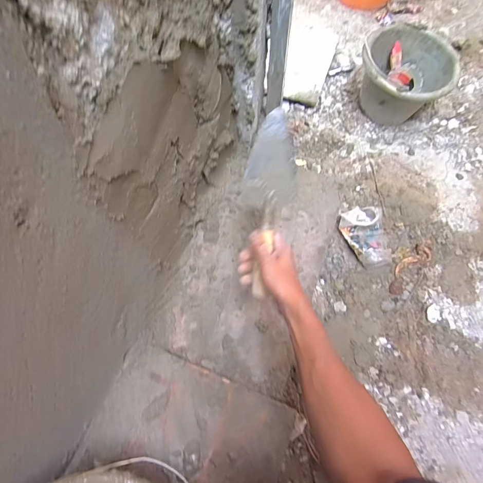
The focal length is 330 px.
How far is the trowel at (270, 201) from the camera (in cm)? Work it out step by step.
Endpoints: (276, 107), (257, 298)
Actual size ~ 31.8 cm
Apparent size = sqrt((276 - 257)**2 + (298 - 107)**2) = 192 px
Depth = focal length * actual size / apparent size = 330 * 31.8 / 192 = 54.7 cm
